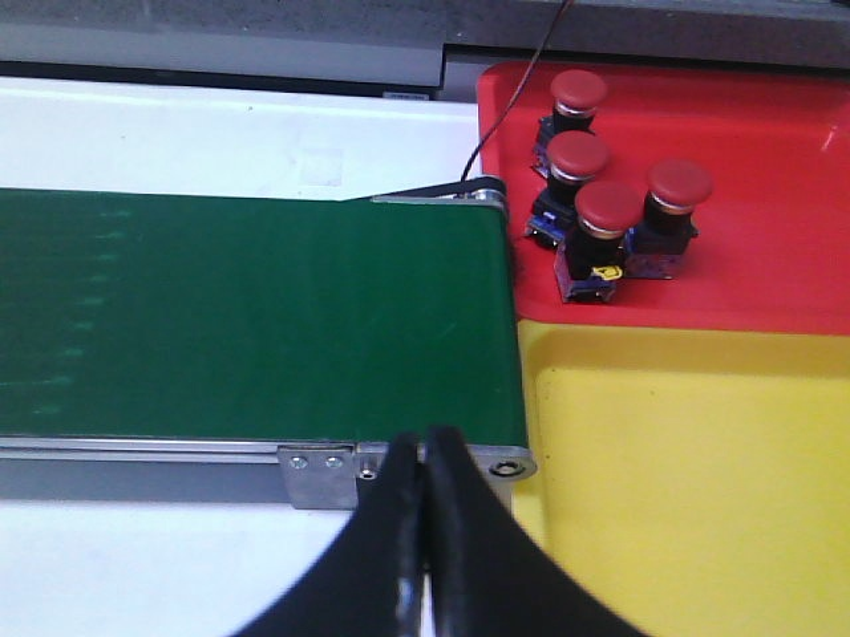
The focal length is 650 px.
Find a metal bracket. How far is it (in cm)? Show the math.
Pixel: (316, 470)
Edge pixels: (283, 476), (353, 476)
Span in the image = 353 - 283 = 70 px
Actual span ≈ 3.2 cm
Depth = focal length · actual span / span in the image = 650 · 3.2 / 70 = 29.7 cm
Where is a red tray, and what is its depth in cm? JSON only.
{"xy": [765, 268], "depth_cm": 45.3}
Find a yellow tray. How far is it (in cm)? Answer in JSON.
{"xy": [688, 494], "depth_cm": 35.0}
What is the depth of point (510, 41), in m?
0.494
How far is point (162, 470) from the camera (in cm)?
31.9
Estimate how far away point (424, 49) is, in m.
0.511
